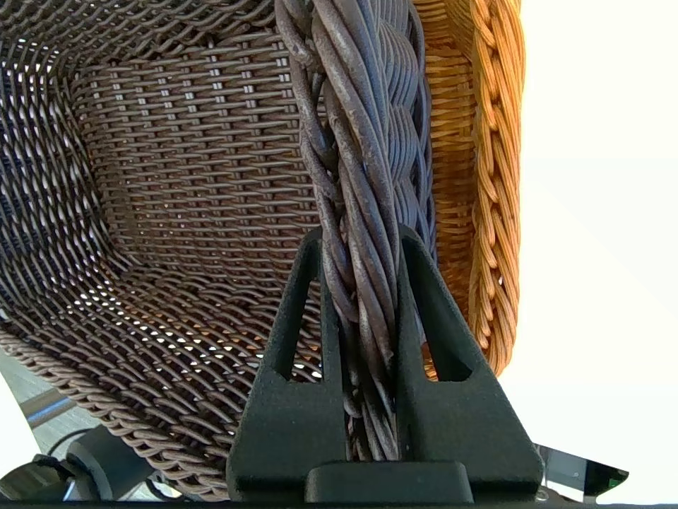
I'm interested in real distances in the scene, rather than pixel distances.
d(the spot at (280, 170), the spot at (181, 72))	85 millimeters
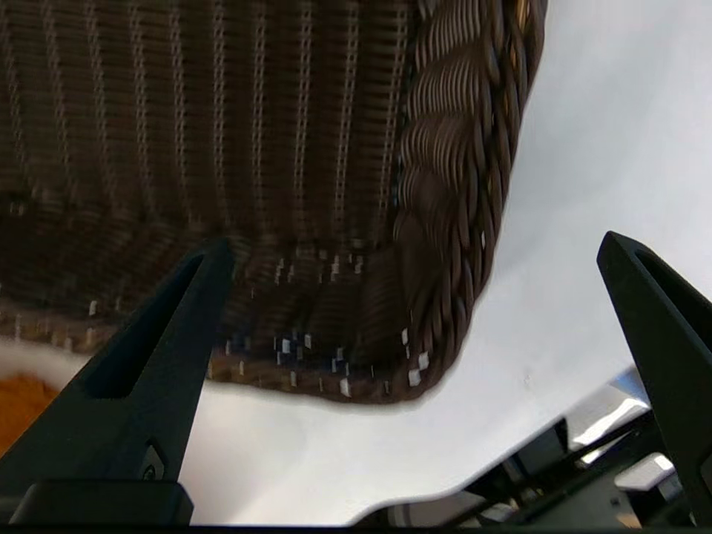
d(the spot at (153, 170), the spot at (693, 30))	274 millimeters
